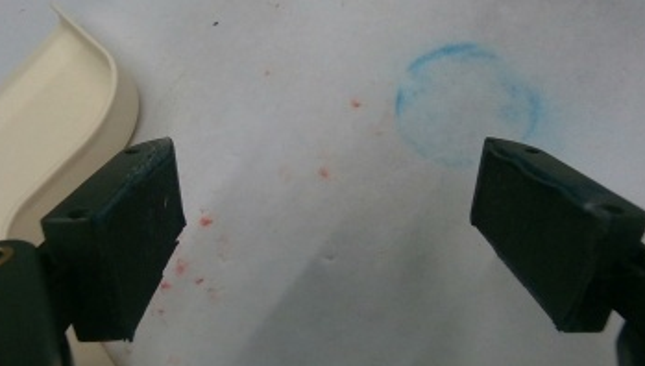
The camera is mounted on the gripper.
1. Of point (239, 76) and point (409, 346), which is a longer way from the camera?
point (239, 76)
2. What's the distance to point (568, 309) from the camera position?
approx. 2.9 in
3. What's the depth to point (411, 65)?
approx. 5.9 in
